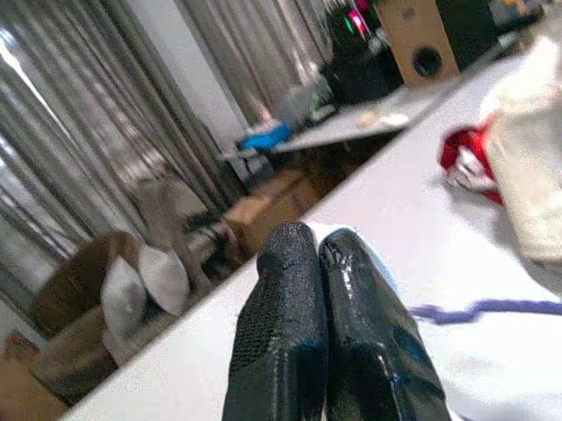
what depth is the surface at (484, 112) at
About 0.647 m from the camera.
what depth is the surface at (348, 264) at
About 0.075 m from the camera.
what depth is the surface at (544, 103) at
About 0.414 m from the camera.
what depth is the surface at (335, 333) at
About 0.063 m from the camera.
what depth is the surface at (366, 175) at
About 0.870 m from the camera.
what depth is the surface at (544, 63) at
About 0.472 m from the camera.
